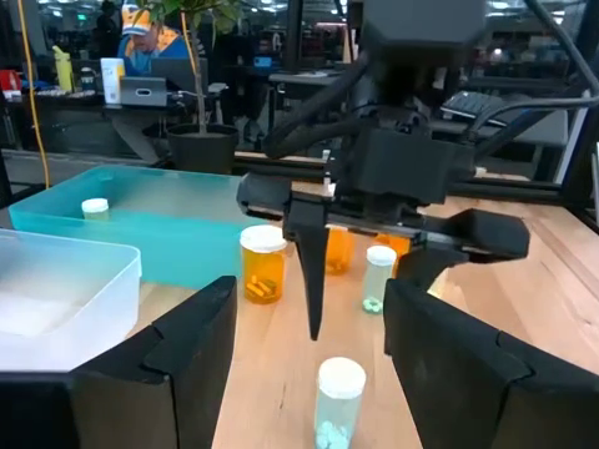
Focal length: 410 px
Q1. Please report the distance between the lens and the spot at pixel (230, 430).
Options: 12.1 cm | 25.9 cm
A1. 25.9 cm

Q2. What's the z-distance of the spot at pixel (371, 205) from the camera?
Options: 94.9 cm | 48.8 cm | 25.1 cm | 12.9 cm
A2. 25.1 cm

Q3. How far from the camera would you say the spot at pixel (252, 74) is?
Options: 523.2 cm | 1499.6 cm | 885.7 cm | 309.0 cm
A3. 309.0 cm

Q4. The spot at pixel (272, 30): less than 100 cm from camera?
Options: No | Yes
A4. No

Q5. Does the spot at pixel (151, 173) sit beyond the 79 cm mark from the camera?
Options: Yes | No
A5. No

